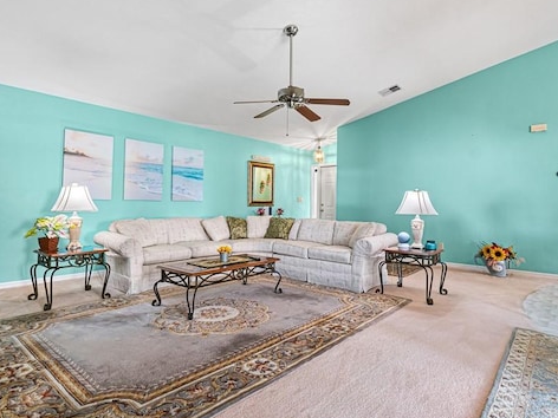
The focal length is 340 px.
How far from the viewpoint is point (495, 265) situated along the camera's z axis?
5.12 meters

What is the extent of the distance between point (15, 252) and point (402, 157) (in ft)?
20.9

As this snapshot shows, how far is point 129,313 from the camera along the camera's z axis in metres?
3.38

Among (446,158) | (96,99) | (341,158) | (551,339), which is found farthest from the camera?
(341,158)

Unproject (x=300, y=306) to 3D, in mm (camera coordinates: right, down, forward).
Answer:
(234, 1030, 3627)

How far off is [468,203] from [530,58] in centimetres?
246

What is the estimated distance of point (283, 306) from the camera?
3.62 metres

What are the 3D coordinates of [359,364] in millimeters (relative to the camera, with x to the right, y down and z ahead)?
(551, 1051, 2329)

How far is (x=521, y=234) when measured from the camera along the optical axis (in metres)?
5.35

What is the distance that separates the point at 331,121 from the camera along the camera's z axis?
6.96 m

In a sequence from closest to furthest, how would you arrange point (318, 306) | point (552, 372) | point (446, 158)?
point (552, 372) < point (318, 306) < point (446, 158)

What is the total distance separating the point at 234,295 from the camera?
4.03 meters

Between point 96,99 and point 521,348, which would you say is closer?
point 521,348

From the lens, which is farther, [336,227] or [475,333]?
[336,227]

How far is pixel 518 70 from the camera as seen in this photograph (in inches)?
209

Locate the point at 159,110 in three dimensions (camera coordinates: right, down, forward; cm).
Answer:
(-193, -160, 541)

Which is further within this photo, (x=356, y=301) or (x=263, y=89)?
(x=263, y=89)

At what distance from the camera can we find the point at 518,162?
17.6 feet

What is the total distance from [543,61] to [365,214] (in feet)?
12.6

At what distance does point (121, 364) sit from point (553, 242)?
5.92 meters

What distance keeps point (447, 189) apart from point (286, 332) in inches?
179

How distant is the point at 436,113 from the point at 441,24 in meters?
2.37

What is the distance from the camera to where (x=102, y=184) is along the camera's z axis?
5.04 meters
